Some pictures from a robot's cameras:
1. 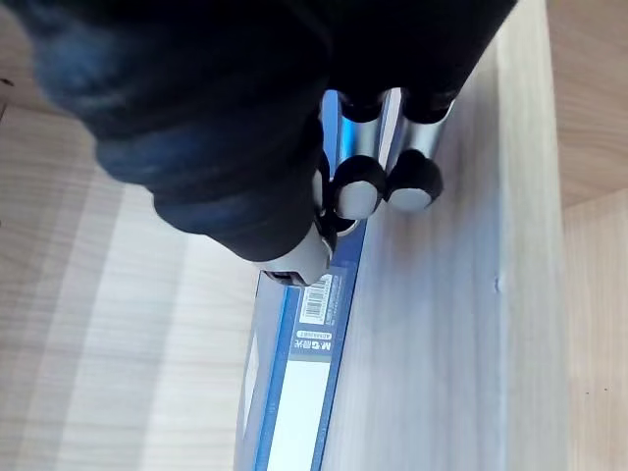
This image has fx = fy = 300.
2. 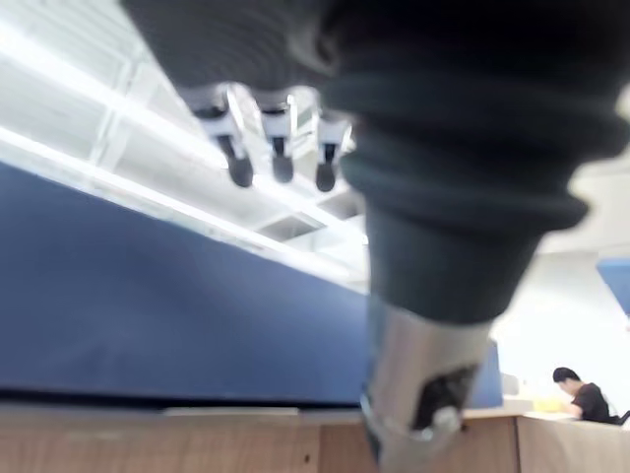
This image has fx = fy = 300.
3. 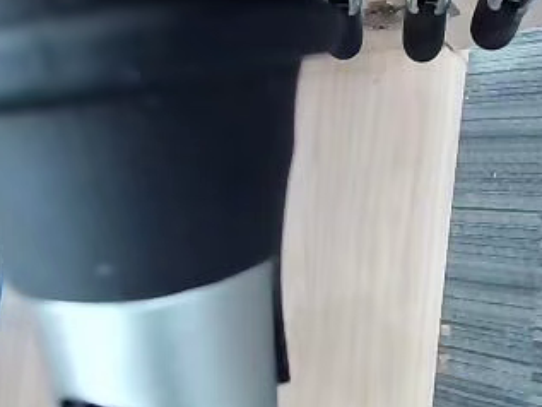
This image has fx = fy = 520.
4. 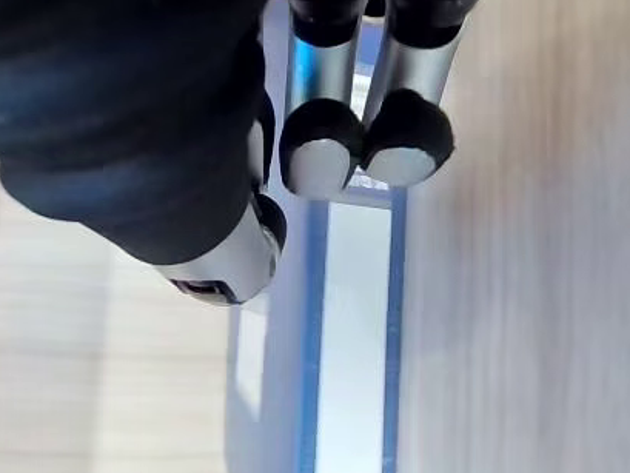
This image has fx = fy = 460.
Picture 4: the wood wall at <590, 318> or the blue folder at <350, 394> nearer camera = The wood wall
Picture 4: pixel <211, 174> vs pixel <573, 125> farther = Pixel <573, 125>
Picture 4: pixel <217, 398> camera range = 0.36 metres
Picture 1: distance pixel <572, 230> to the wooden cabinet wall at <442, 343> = 0.44 metres
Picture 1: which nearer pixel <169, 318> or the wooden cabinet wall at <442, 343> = The wooden cabinet wall at <442, 343>
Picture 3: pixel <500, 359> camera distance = 0.59 metres
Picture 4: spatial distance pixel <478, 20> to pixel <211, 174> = 0.14 metres
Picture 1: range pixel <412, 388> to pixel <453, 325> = 0.03 metres
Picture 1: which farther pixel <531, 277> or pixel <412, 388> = Pixel <412, 388>
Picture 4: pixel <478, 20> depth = 0.17 metres
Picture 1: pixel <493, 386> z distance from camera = 0.08 metres
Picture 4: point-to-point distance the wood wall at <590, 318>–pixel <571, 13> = 0.08 metres
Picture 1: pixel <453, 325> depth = 0.10 metres
